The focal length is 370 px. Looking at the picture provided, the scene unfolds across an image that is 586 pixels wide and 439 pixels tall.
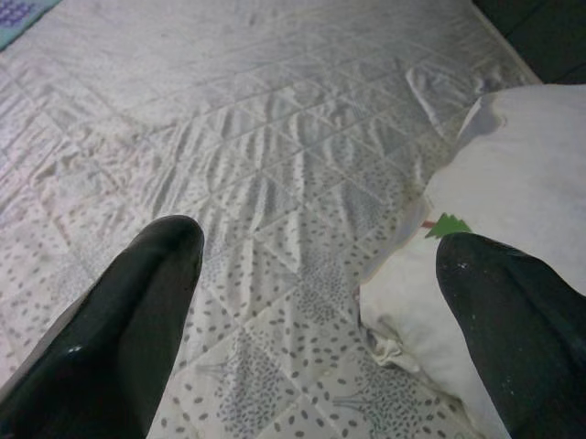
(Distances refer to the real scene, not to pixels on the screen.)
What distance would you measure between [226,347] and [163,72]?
0.639 meters

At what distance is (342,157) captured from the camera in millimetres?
651

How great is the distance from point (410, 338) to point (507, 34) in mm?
1021

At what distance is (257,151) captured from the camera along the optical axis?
643 millimetres

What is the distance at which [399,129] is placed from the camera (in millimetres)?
725

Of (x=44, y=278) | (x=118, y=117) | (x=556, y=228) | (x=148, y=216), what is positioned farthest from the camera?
(x=118, y=117)

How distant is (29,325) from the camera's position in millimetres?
413

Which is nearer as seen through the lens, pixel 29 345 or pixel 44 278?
pixel 29 345

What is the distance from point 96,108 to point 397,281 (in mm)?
639

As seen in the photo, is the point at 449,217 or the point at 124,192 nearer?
the point at 449,217

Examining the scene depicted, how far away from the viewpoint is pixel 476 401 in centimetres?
32.8

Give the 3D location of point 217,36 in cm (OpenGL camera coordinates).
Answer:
(-20.5, 46.4, -93.8)

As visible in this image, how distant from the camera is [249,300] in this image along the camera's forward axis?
451mm

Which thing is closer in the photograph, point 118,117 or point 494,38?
point 118,117

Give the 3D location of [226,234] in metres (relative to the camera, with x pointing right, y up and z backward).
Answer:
(-0.099, -0.021, -0.515)

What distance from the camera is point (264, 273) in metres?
0.479

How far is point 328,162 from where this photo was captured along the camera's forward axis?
638 millimetres

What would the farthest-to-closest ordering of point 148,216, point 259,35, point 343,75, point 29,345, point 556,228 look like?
point 259,35 → point 343,75 → point 148,216 → point 29,345 → point 556,228

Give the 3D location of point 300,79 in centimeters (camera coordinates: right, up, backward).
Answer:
(0.5, 31.1, -82.4)

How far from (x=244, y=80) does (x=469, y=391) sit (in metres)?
0.706

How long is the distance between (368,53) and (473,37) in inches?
13.60

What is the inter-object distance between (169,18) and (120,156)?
57.8 centimetres

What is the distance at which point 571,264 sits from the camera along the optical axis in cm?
32.9
